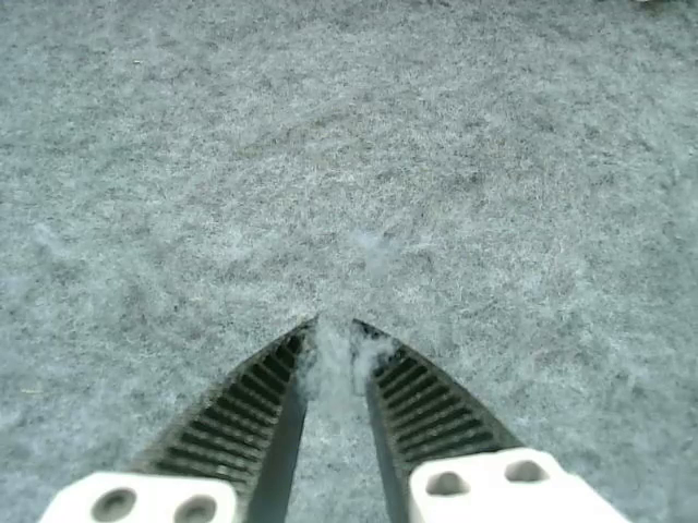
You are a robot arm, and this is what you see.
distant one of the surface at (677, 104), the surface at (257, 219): the surface at (677, 104)
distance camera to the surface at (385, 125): 20 cm
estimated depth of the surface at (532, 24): 23 cm
